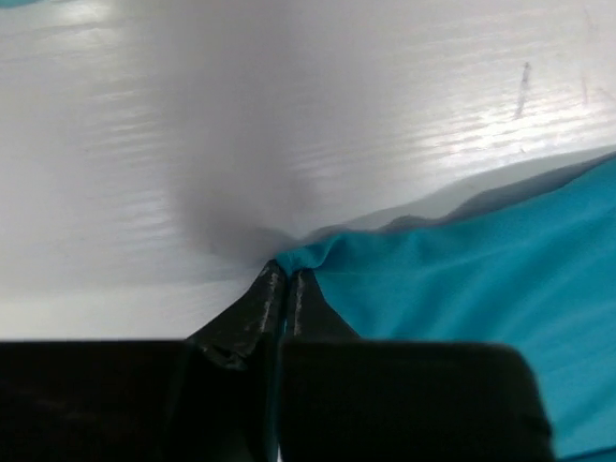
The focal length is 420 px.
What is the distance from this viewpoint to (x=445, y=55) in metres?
0.12

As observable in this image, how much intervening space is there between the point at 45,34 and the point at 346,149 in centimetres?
8.4

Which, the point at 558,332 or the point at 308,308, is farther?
the point at 558,332

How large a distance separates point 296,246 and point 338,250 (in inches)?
0.59

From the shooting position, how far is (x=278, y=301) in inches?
4.29

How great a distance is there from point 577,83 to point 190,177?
0.413ft

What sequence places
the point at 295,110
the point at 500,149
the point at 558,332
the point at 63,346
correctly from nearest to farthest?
the point at 63,346 → the point at 295,110 → the point at 500,149 → the point at 558,332

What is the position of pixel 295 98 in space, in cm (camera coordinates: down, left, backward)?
(-3.8, 0.4, -12.0)

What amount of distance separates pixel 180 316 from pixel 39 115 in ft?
0.27

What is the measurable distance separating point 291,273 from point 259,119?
4.9 cm

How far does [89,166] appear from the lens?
12.0 centimetres

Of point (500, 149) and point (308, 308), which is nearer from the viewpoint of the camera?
point (308, 308)

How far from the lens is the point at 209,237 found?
14.0 cm

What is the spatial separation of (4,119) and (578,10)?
0.16 meters

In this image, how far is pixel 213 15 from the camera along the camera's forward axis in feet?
0.34

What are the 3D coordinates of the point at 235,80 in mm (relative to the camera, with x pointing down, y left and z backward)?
(-41, 20, -114)

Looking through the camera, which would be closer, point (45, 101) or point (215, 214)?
point (45, 101)

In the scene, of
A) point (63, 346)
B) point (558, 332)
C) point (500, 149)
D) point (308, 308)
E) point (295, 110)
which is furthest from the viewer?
point (558, 332)

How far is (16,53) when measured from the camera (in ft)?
0.33

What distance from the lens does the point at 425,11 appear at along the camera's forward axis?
0.11 m

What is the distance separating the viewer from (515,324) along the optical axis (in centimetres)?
17.2

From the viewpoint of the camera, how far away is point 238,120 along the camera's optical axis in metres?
0.12

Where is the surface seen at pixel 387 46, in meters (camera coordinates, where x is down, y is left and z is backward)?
(-0.051, -0.022, -0.116)
